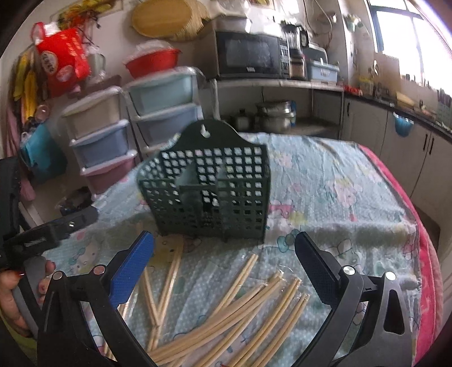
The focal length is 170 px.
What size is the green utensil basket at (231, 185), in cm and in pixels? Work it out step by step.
Physical size ~ 17.1 cm
Edge pixels: (199, 235), (209, 120)
Size in pixels = sqrt((209 - 199)**2 + (235 - 120)**2) = 115 px
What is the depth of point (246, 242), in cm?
24.2
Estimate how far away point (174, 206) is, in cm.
23.2
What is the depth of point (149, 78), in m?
0.576
